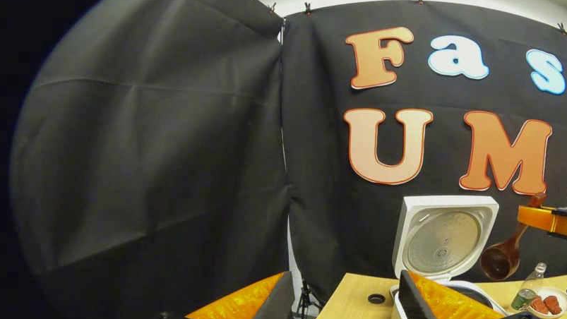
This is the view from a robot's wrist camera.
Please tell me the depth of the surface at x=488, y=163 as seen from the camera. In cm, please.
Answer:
50.2
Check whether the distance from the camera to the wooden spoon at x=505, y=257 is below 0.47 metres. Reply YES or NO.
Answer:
YES
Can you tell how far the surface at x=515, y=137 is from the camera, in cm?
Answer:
44.2
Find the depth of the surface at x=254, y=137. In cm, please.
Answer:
84.5
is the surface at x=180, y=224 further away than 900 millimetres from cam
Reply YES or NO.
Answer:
NO
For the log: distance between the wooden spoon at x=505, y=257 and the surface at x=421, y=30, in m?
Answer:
0.915
